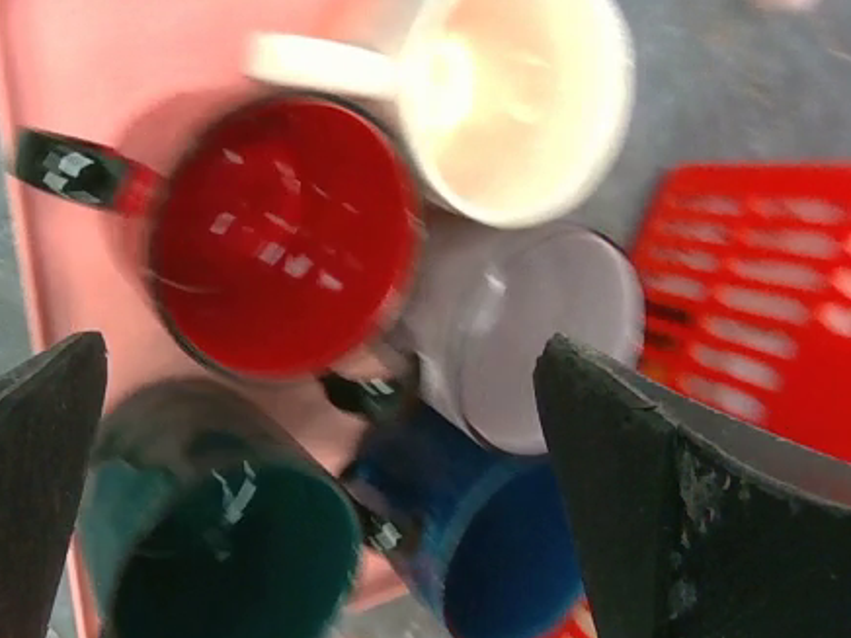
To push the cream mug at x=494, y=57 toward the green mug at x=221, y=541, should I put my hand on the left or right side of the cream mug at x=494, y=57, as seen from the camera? right
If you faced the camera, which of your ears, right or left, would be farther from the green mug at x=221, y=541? left
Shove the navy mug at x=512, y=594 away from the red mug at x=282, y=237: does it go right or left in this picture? right
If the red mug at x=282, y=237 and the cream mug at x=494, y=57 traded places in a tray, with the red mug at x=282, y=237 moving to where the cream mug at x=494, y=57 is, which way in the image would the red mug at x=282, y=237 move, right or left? right
